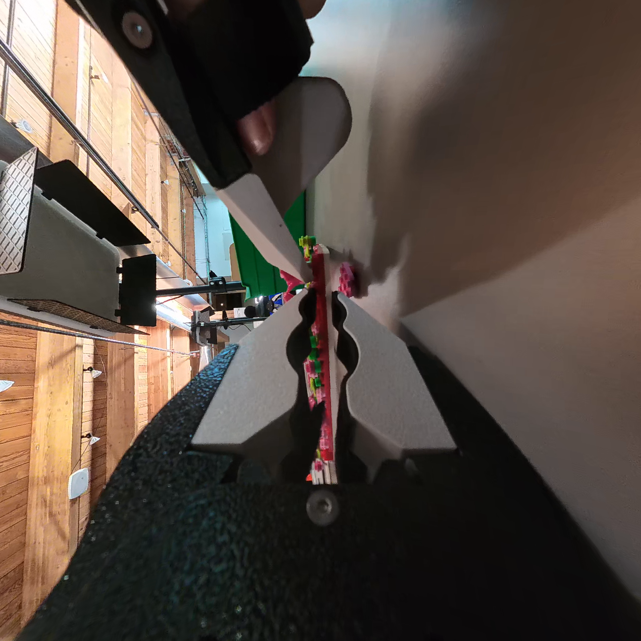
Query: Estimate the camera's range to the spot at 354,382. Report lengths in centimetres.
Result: 8.1cm
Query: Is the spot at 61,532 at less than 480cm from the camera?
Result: yes
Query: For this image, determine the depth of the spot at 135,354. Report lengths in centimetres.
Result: 425.9cm
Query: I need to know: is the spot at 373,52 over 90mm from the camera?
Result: yes
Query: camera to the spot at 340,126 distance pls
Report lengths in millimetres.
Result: 102mm
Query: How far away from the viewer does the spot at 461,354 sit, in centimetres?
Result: 8.2cm
